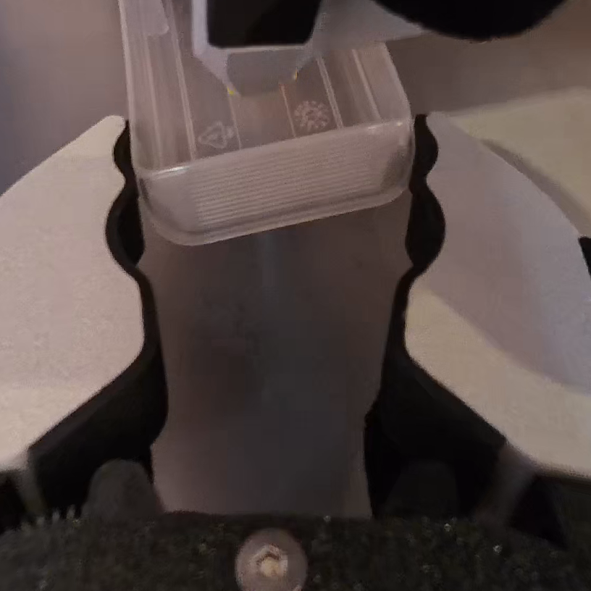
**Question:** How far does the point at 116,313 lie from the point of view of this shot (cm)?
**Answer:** 7.9cm

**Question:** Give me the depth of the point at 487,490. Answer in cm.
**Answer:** 7.3cm

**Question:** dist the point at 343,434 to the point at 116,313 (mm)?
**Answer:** 96mm

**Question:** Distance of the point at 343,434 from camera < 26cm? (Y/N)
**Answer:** Y

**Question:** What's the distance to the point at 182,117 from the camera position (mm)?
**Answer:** 142mm

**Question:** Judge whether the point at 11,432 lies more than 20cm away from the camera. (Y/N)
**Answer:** N

